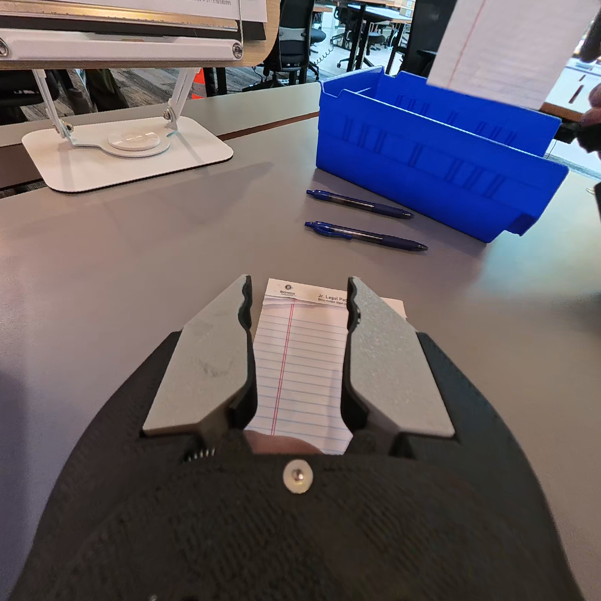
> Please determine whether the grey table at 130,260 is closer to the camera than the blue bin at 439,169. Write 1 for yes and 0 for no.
1
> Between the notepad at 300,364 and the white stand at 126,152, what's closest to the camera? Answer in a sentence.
That would be the notepad.
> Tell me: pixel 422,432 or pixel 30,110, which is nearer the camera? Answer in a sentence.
Pixel 422,432 is closer.
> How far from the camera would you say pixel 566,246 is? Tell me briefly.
Approximately 34.5 centimetres.
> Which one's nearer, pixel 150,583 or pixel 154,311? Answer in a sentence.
Pixel 150,583 is nearer the lens.
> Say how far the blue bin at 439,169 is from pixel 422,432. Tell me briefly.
32.4 centimetres
